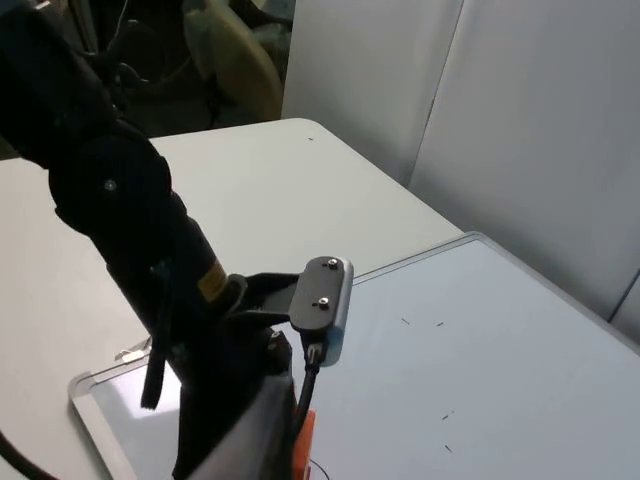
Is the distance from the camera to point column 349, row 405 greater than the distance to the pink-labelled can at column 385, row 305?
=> This image doesn't seem to have a pink-labelled can in it.
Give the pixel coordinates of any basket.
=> I don't see any basket in this image.
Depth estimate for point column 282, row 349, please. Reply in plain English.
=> The camera sees point column 282, row 349 at a depth of 39 centimeters.
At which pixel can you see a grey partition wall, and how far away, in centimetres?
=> column 520, row 120, 85 centimeters
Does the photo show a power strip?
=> no
